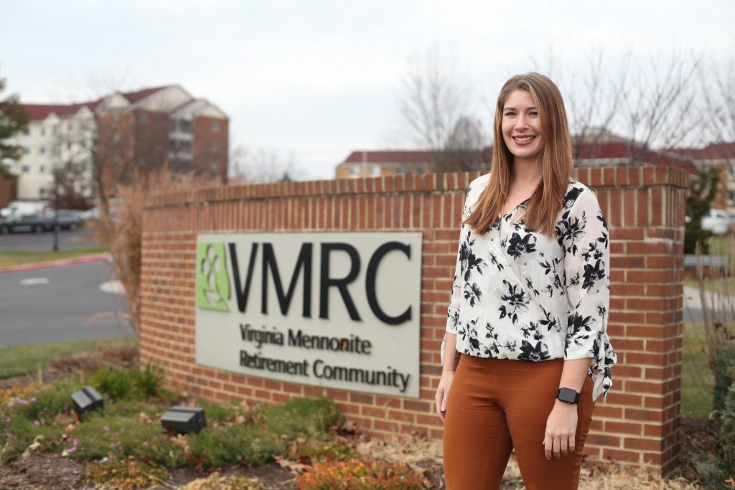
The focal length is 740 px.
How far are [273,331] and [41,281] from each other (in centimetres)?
1814

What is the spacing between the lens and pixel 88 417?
5.42 meters

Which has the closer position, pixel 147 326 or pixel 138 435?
pixel 138 435

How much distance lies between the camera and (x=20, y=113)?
4325 cm

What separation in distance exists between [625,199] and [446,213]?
1.17m

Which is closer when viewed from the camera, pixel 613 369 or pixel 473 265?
pixel 473 265

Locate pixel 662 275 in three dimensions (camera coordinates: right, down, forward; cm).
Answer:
(171, 18, 430)

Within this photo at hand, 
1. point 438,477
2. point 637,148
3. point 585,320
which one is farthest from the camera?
point 637,148

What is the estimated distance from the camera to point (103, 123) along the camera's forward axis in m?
46.5

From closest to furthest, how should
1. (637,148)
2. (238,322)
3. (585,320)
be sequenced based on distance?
(585,320)
(238,322)
(637,148)

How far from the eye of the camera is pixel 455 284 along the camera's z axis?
8.46 ft

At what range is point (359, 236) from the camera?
5.33m

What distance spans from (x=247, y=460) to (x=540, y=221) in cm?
307

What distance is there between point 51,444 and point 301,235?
2.26m

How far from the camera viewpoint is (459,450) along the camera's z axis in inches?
94.5

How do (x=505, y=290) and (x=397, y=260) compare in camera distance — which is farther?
(x=397, y=260)

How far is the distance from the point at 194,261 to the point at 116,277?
265cm

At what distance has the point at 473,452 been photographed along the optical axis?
238 cm

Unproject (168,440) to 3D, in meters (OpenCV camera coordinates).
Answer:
(-1.30, 1.27, 4.83)

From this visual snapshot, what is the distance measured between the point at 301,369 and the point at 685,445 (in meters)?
2.73

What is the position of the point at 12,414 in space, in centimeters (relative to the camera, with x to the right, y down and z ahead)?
(-257, 123, 537)

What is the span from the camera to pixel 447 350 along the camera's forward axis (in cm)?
259

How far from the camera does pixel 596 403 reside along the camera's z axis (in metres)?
4.42
